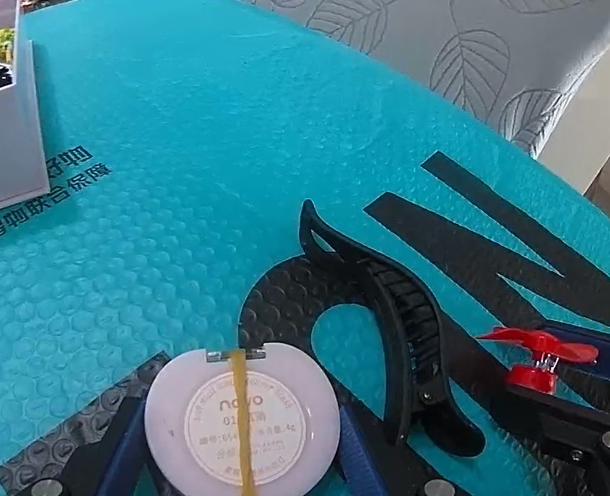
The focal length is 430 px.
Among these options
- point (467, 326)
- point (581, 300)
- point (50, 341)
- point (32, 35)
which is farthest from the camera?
point (32, 35)

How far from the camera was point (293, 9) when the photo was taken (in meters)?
0.45

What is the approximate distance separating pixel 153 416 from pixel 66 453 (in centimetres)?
3.4

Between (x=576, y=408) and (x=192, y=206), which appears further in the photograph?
(x=192, y=206)

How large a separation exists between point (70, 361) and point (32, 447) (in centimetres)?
3.2

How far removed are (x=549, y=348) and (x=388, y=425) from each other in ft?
0.23

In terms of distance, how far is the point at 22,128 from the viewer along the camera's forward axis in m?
0.14

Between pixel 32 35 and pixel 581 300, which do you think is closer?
pixel 581 300

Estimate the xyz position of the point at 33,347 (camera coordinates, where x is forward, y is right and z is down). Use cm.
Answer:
(11.9, -9.1, 3.2)

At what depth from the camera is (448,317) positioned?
16.8 cm

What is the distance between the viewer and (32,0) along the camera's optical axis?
12.41 inches

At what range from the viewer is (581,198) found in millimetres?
246

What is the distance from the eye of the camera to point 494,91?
1.264 feet

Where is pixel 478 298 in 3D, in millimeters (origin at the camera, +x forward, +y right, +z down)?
(180, 79, 21)

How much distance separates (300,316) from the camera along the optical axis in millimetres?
153

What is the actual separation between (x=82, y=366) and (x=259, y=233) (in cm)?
8.8

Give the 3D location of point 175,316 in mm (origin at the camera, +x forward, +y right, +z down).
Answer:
(141, -45, 24)

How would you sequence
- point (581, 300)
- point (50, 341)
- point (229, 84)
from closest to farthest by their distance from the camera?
point (50, 341) → point (581, 300) → point (229, 84)

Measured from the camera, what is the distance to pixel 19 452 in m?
0.10

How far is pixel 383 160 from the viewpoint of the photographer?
9.12 inches

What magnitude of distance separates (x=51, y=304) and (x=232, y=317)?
67 mm

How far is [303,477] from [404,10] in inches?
18.04

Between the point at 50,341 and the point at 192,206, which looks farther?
the point at 192,206
